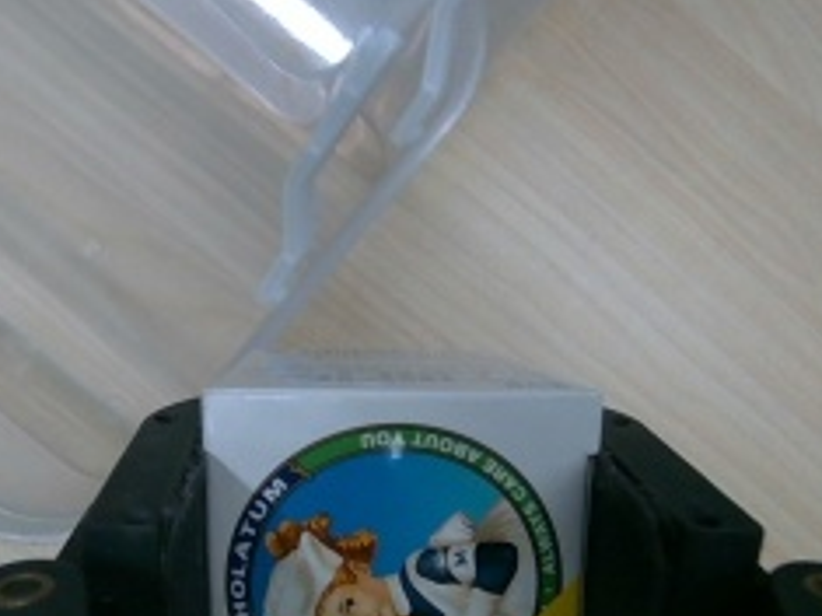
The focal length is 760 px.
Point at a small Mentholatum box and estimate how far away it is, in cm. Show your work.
Position in the image: (400, 460)
Opposite edges: (211, 563), (578, 563)
Size in pixels = 578 - 211 = 367 px
True size ≈ 4.0 cm
Depth = focal length * true size / size in pixels = 760 * 4.0 / 367 = 8.3 cm
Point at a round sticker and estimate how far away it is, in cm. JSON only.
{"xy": [390, 561], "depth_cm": 8.1}
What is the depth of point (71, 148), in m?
0.29
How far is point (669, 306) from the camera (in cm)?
30.5
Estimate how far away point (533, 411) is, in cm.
8.2
